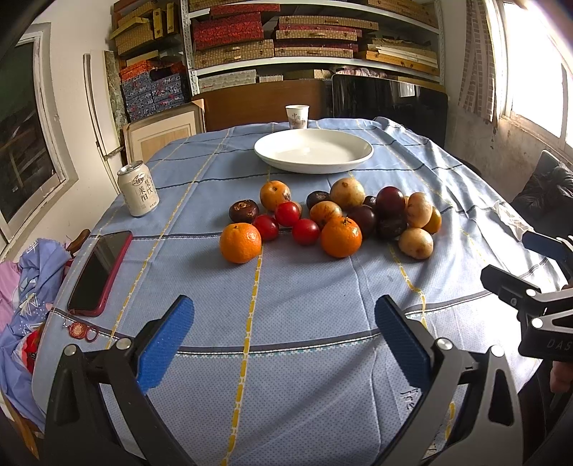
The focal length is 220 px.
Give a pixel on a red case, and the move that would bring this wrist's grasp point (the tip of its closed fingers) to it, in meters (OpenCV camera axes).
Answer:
(100, 272), offset (-0.260, 0.016, 0.100)

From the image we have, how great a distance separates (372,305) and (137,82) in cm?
190.0

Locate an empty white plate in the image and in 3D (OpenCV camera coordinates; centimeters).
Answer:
[313,151], at (7.0, -19.9, 48.5)

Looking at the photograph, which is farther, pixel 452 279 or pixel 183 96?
pixel 183 96

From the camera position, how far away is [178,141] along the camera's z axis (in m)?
0.689

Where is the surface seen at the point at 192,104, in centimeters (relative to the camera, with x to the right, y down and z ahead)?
(-60.3, -87.2, 117.7)

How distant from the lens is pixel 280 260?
0.793 feet

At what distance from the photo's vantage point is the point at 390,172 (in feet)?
1.314

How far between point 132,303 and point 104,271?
9.0 centimetres

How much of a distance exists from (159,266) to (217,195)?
16.6 centimetres

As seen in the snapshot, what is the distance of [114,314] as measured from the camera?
7.44 inches

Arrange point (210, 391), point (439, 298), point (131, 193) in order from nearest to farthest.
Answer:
1. point (210, 391)
2. point (439, 298)
3. point (131, 193)

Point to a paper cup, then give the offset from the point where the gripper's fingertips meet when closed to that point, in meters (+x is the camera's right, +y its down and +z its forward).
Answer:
(297, 115), offset (0.041, -0.396, 0.462)

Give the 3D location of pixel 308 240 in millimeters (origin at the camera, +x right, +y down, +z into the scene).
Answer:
(29, 5, 252)

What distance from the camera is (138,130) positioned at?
3.891 ft

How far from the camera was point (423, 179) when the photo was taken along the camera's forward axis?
1.244 feet

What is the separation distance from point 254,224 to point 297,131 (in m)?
0.381

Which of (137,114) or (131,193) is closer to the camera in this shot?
(131,193)

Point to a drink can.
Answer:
(138, 188)

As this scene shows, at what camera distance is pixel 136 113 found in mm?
1220

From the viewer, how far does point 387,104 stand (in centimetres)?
118.1
